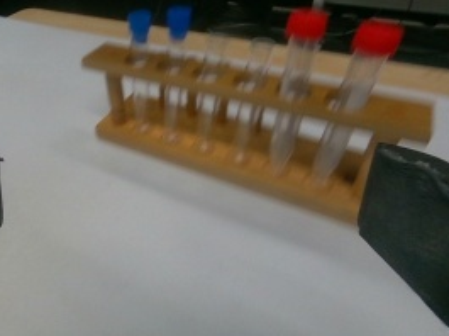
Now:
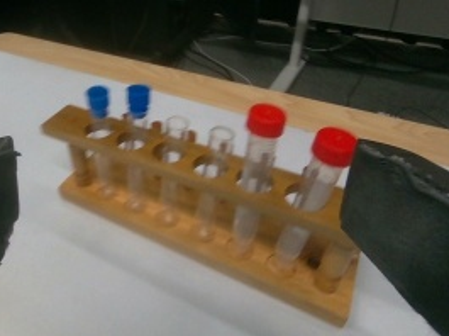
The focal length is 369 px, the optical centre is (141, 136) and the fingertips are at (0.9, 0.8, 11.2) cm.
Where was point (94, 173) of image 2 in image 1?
[130, 113]
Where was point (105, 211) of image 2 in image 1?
[142, 145]
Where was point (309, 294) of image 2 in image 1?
[347, 205]
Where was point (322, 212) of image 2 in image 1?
[363, 110]
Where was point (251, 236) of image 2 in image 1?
[287, 157]
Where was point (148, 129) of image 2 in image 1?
[186, 55]
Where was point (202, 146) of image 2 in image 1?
[239, 68]
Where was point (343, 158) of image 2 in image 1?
[384, 49]
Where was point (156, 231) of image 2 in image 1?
[193, 160]
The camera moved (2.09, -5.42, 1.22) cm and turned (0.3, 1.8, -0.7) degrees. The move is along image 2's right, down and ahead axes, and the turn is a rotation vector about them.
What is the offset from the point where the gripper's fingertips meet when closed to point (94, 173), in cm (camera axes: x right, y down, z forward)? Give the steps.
Match in image 1: (130, 113)
Lens distortion: small
Corrected for the turn = (130, 113) rotated by (-0.3, -1.8, 0.7) degrees = (119, 115)
Shift in y = 115 - 173 = -58 px
Pixels from centre = 115 - 136 = -21 px
Depth = (focal length * move down - pixels from centre * move ahead) / shift = (369 * (-5.42) - (-21) * 1.22) / (-58) = (-1999.98 - (-25.62)) / (-58) = -1974.36 / (-58) = 34.0 cm
Right of the camera = (x - centre x) * depth / focal length = (94 - 141) * 34.0 / 369 = -4.3 cm
Down from the camera = (y - centre y) * depth / focal length = (173 - 136) * 34.0 / 369 = 3.4 cm
From the fingertips = (right, down, depth) - fingertips = (-4.3, 3.4, 34.0) - (0.9, 0.8, 11.2) = (-5.2, 2.6, 22.8) cm
Would closing now pinch that exact spot? no
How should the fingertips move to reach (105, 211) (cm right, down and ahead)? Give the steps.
Match in image 1: (142, 145)
Lens distortion: small
Corrected for the turn = (142, 145) rotated by (-0.3, -1.8, 0.7) degrees = (130, 147)
Shift in y = 147 - 211 = -64 px
Pixels from centre = 147 - 136 = 11 px
Depth = (focal length * move down - pixels from centre * move ahead) / shift = (369 * (-5.42) - 11 * 1.22) / (-64) = (-1999.98 - 13.42) / (-64) = -2013.4 / (-64) = 31.5 cm
Right of the camera = (x - centre x) * depth / focal length = (105 - 141) * 31.5 / 369 = -3.1 cm
Down from the camera = (y - centre y) * depth / focal length = (211 - 136) * 31.5 / 369 = 6.4 cm
From the fingertips = (right, down, depth) - fingertips = (-3.1, 6.4, 31.5) - (0.9, 0.8, 11.2) = (-4.0, 5.6, 20.3) cm
Would closing now pinch that exact spot? no
